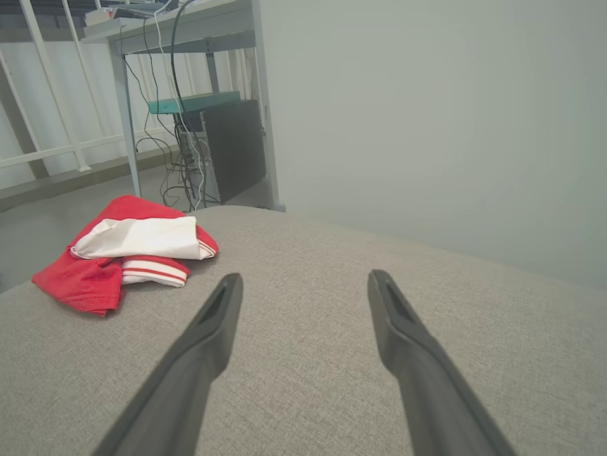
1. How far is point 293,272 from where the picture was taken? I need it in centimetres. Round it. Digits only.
36
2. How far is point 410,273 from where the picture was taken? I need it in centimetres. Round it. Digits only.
35
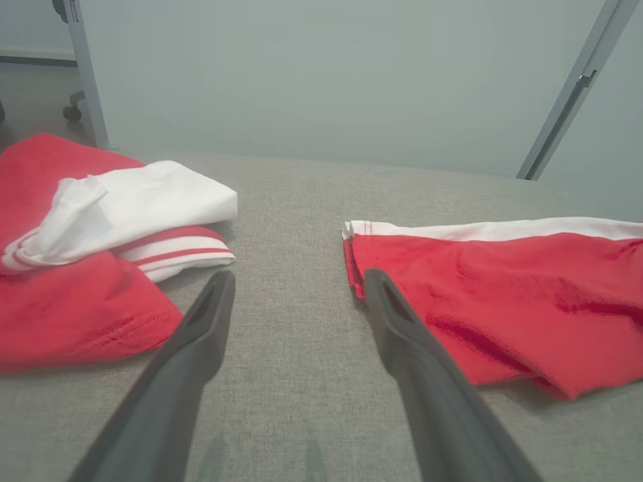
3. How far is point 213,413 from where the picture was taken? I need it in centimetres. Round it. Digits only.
16
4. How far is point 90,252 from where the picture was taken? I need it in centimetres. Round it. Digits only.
17
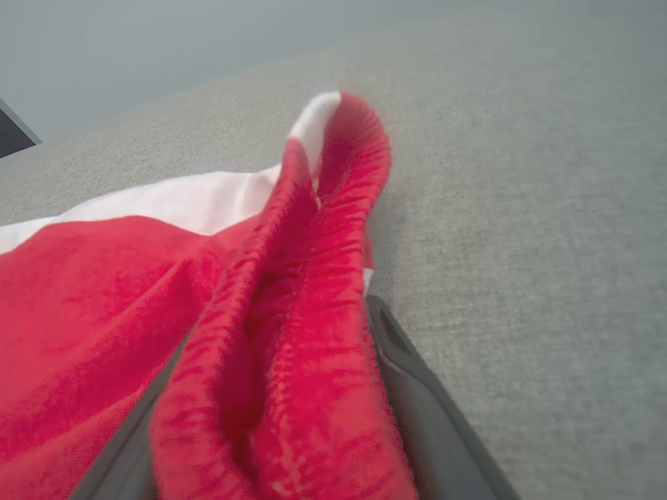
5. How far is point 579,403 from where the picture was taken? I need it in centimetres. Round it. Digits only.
7
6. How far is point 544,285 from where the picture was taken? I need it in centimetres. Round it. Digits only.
9
